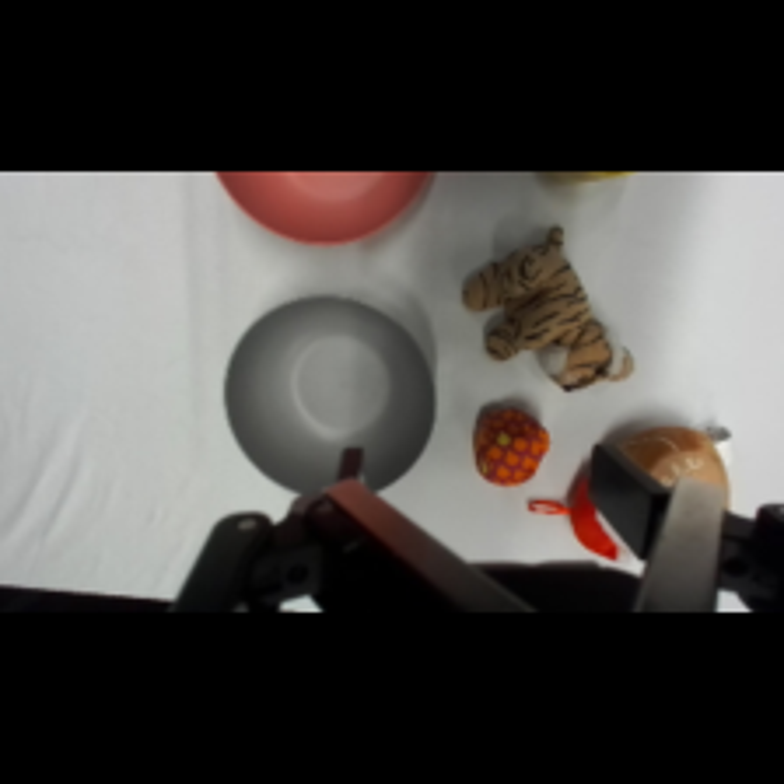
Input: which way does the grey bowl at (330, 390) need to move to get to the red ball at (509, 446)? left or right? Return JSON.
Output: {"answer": "right"}
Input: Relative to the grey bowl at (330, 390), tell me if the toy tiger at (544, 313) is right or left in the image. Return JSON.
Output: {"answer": "right"}
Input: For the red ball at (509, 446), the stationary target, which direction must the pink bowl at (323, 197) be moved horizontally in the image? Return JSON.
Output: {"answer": "right"}
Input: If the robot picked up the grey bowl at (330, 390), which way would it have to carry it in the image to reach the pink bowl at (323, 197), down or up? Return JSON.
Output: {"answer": "up"}
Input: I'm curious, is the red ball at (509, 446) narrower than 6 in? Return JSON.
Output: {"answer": true}
